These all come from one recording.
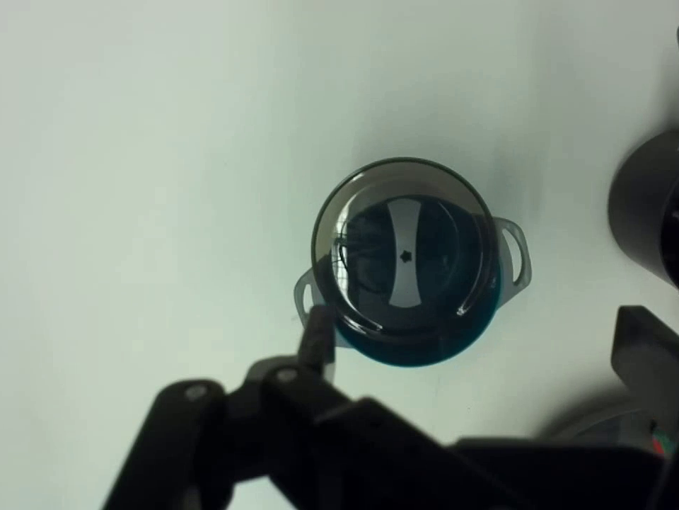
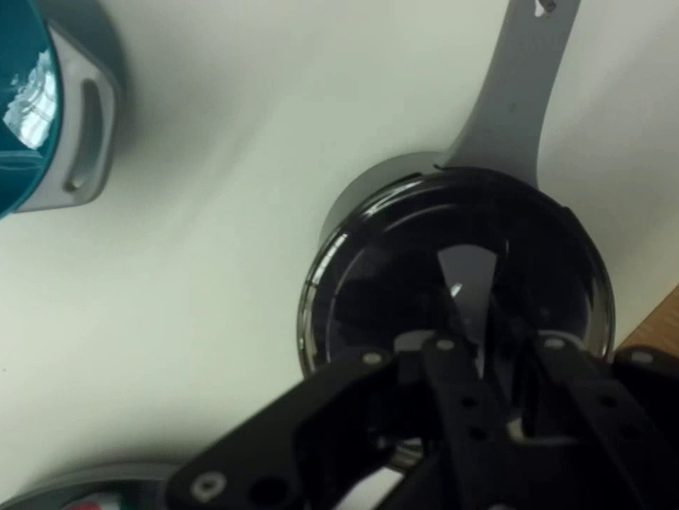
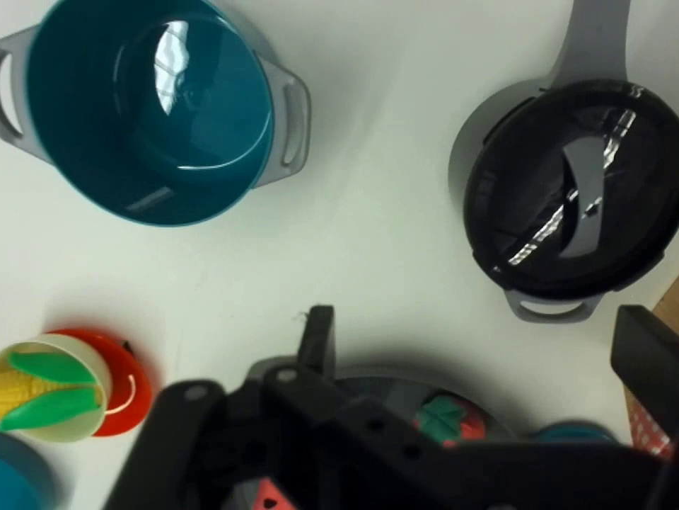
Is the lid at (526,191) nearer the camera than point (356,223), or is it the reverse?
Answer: The lid at (526,191) is closer.
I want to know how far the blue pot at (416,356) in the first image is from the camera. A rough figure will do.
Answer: The camera is 326 mm from the blue pot at (416,356) in the first image.
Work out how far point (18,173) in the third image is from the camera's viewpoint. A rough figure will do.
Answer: I'd estimate 346 mm.
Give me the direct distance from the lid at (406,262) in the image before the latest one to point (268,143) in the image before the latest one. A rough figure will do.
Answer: It comes to 112 mm.
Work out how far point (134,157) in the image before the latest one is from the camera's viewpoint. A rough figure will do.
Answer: Point (134,157) in the image before the latest one sits about 258 mm away.
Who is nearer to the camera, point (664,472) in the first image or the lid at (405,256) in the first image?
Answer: The nearer one is point (664,472) in the first image.
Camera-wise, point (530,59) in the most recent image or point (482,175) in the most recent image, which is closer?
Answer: Looks like point (482,175) in the most recent image.
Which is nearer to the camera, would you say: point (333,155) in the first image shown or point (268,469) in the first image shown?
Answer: point (268,469) in the first image shown
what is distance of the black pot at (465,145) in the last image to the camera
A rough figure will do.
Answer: Around 308 mm.
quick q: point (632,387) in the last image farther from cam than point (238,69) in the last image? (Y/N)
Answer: N
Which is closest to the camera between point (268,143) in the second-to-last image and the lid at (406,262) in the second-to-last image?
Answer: the lid at (406,262) in the second-to-last image
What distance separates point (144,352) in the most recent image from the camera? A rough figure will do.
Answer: 397 mm from the camera.
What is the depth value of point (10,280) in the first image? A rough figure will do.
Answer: Approximately 413 mm.
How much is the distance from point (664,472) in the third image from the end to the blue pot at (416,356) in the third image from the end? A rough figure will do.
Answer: It comes to 253 mm.
